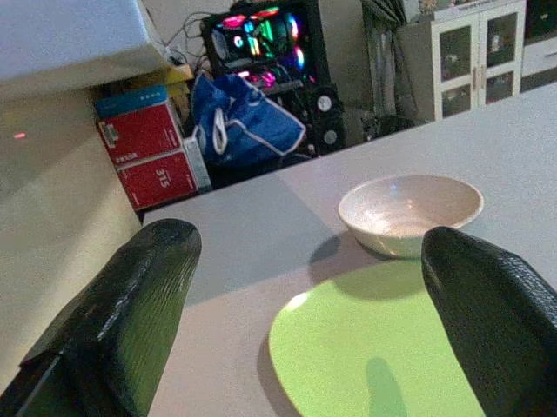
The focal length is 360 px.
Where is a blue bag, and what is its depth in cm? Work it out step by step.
Location: (244, 129)
Edges: (195, 121), (298, 121)
Span in pixels = 298 - 195 = 103 px
Actual span: about 26.4 cm
Distance from the camera = focal length * actual span / span in pixels = 360 * 26.4 / 103 = 92.3 cm
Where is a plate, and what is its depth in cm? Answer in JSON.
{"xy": [360, 347], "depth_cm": 31.2}
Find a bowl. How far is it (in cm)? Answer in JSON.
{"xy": [389, 213], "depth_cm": 46.6}
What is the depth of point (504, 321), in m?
0.068
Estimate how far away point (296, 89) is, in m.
1.113
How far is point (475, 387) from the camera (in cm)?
7.7
